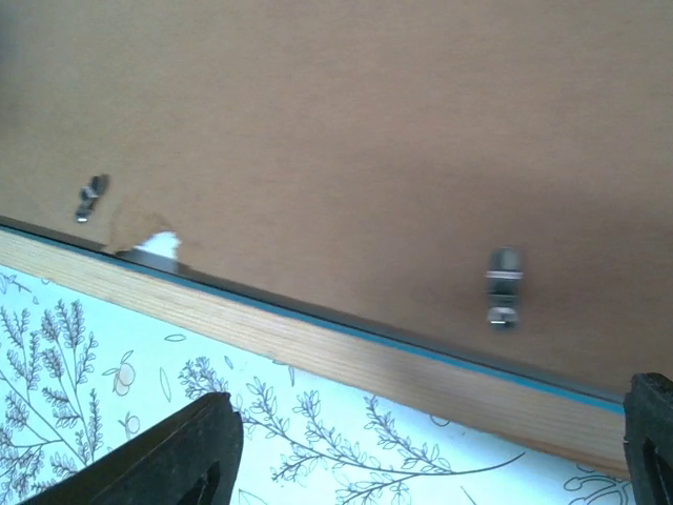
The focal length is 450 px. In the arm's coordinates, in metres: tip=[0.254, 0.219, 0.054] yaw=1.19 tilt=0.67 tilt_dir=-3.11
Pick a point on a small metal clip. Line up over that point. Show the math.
Small metal clip: pixel (90, 194)
Going straight down, the gripper lands at: (454, 394)
Offset right in the picture ≈ -0.167 m
Offset up in the picture ≈ 0.080 m
Picture right, in the arm's axes = (cos(yaw), sin(yaw)) = (cos(1.19), sin(1.19)) = (0.372, 0.928)
Picture up, in the arm's axes = (-sin(yaw), cos(yaw)) = (-0.928, 0.372)
Move = offset right * picture right + offset up * picture up = -0.167 * (0.372, 0.928) + 0.080 * (-0.928, 0.372) = (-0.136, -0.125) m
New position = tip + move = (0.254, 0.219) + (-0.136, -0.125) = (0.118, 0.094) m
Length of the move = sqrt((-0.136)^2 + (-0.125)^2) = 0.185 m
Lined up already (within 0.02 m)? 0.185 >= 0.02, so no
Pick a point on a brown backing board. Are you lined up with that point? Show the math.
Brown backing board: pixel (353, 141)
Going straight down, the gripper lands at: (454, 394)
Offset right in the picture ≈ -0.036 m
Offset up in the picture ≈ 0.085 m
Picture right, in the arm's axes = (cos(yaw), sin(yaw)) = (cos(1.19), sin(1.19)) = (0.372, 0.928)
Picture up, in the arm's axes = (-sin(yaw), cos(yaw)) = (-0.928, 0.372)
Move = offset right * picture right + offset up * picture up = -0.036 * (0.372, 0.928) + 0.085 * (-0.928, 0.372) = (-0.092, -0.002) m
New position = tip + move = (0.254, 0.219) + (-0.092, -0.002) = (0.162, 0.217) m
Length of the move = sqrt((-0.092)^2 + (-0.002)^2) = 0.092 m
Lined up (within 0.02 m)? 0.092 >= 0.02, so no
